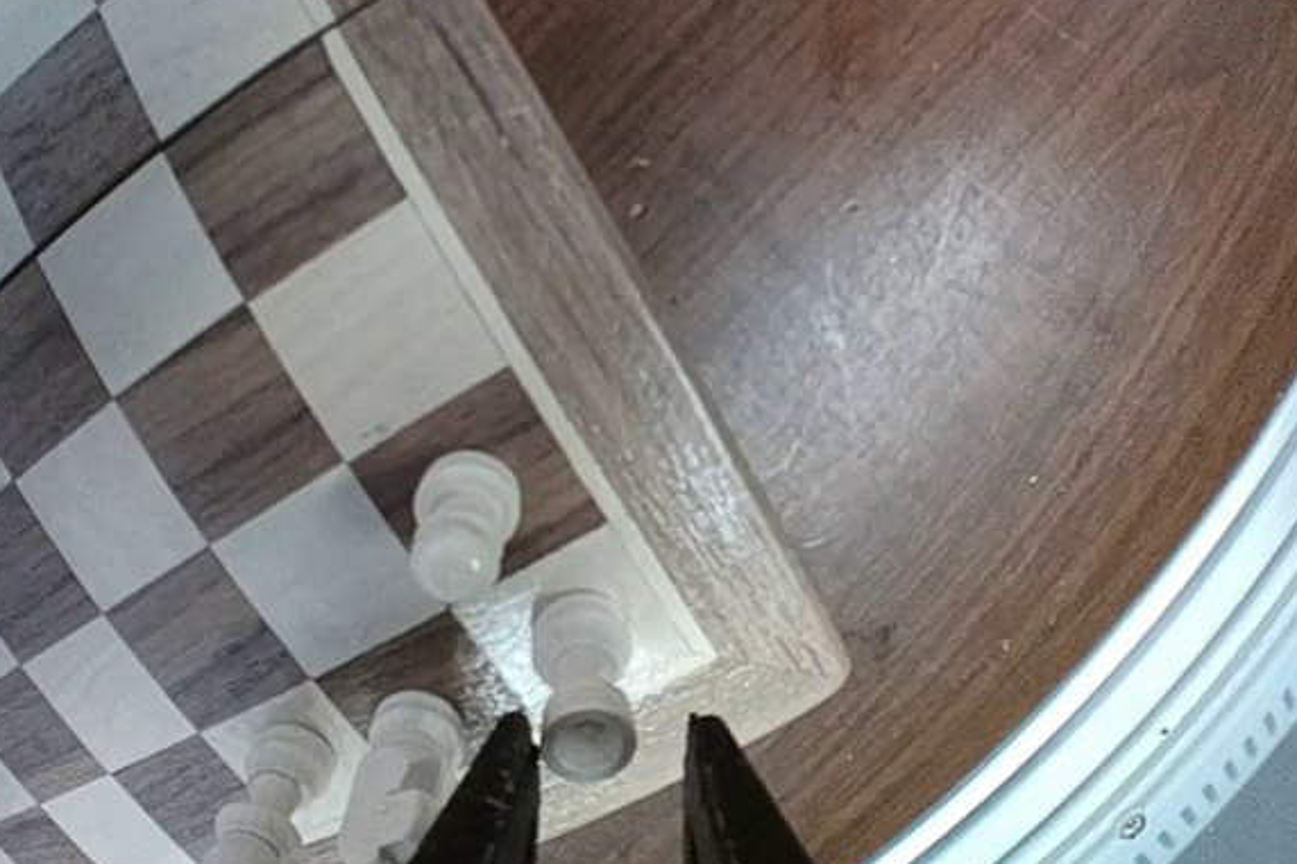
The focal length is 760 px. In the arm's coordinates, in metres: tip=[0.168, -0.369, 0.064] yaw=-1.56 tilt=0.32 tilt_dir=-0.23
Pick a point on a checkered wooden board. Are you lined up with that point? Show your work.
Checkered wooden board: pixel (173, 348)
Where the gripper would land: (615, 748)
Offset right in the picture ≈ -0.069 m
Offset up in the picture ≈ 0.052 m
Picture right, in the arm's axes = (cos(yaw), sin(yaw)) = (cos(-1.56), sin(-1.56)) = (0.011, -1.000)
Picture up, in the arm's axes = (-sin(yaw), cos(yaw)) = (1.000, 0.011)
Move = offset right × picture right + offset up × picture up = -0.069 × (0.011, -1.000) + 0.052 × (1.000, 0.011) = (0.051, 0.070) m
Target = tip + move = (0.168, -0.369) + (0.051, 0.070) = (0.219, -0.299) m
Length of the move = √(0.051² + 0.070²) = 0.087 m
Lined up (within 0.02 m)? 0.087 ≥ 0.02, so no
